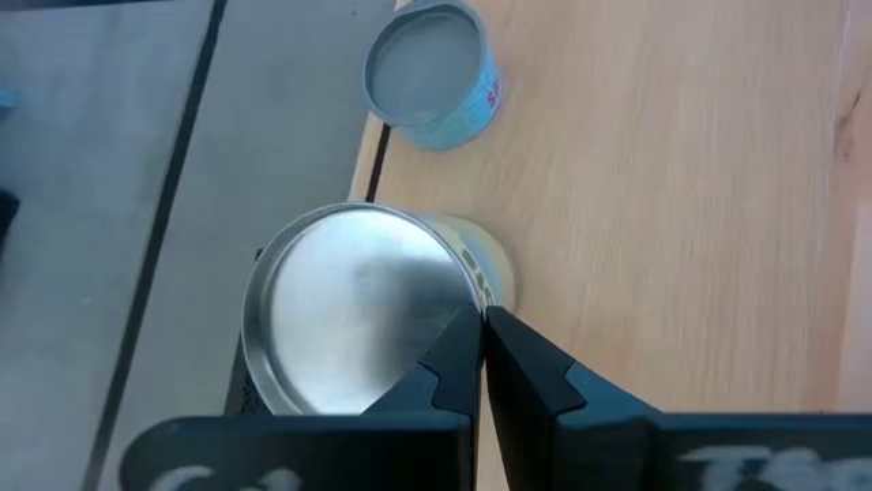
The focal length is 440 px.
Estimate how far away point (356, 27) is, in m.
1.359
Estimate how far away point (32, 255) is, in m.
1.772
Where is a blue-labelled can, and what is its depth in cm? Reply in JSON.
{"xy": [431, 70], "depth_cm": 19.5}
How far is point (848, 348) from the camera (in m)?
0.155
